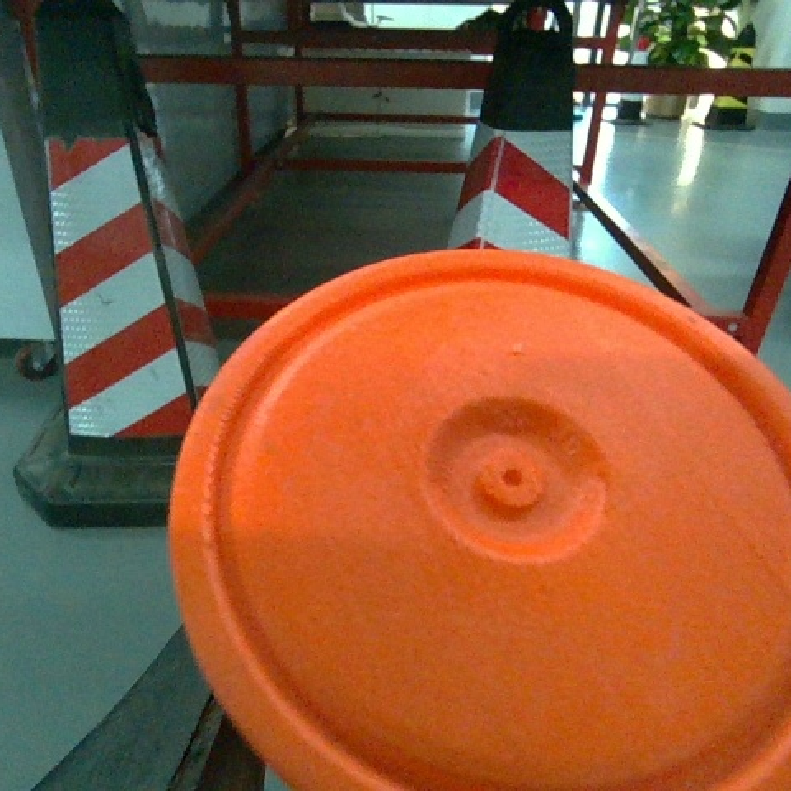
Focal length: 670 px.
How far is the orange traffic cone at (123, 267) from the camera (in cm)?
87.5
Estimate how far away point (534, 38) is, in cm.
79.8
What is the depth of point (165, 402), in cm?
94.2
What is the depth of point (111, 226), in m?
0.834
